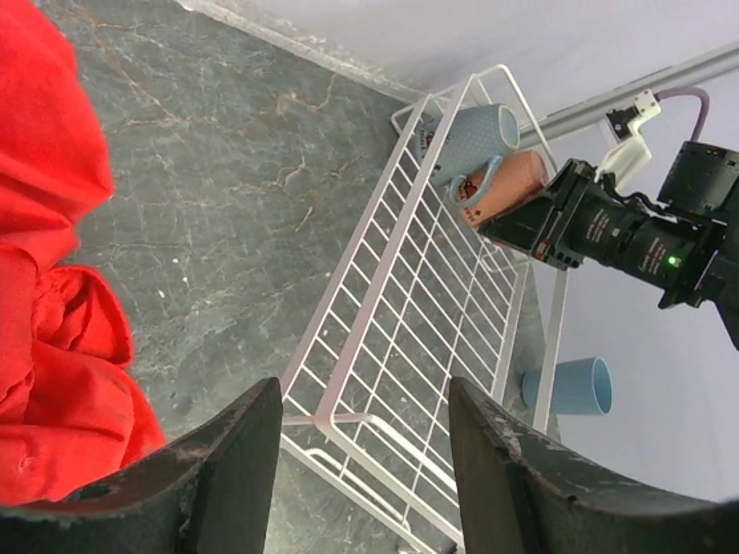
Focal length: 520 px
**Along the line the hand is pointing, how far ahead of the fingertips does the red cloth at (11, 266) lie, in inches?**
3.6

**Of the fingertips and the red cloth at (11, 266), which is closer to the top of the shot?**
the red cloth at (11, 266)

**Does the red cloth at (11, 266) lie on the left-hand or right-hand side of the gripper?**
left

